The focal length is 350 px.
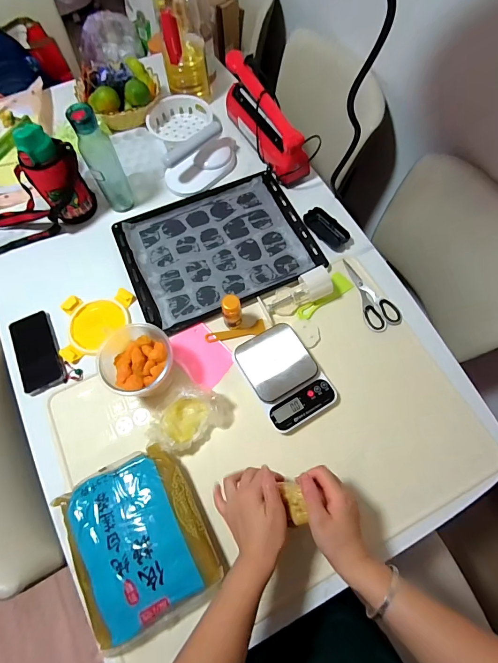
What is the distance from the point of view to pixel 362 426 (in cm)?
63.1

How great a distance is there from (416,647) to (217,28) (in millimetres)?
1475

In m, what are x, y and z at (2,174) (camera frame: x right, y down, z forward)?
(-0.609, -0.389, 0.864)

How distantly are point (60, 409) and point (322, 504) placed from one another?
1.615 feet

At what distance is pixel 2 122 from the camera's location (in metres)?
0.882

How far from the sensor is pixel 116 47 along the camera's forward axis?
1.309 metres

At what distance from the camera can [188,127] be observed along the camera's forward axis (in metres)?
0.914

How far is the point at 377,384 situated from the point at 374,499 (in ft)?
0.654

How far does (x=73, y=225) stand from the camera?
807 millimetres

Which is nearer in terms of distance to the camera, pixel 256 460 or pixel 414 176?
pixel 256 460

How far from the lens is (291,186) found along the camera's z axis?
841 millimetres

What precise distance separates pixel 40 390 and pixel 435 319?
0.921m

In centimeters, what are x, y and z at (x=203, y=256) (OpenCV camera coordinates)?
(-10.0, -16.4, 76.7)

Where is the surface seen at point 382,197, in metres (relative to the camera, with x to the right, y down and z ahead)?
(0.411, -0.411, 1.074)

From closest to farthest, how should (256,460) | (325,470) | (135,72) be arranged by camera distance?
(325,470) → (256,460) → (135,72)

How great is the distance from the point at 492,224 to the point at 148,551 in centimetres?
87.7

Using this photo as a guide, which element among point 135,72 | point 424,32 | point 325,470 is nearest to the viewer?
point 325,470

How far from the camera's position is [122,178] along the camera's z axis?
77.0cm

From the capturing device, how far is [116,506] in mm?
537

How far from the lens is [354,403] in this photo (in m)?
0.639

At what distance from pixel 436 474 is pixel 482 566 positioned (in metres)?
0.892

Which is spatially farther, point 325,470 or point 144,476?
point 144,476
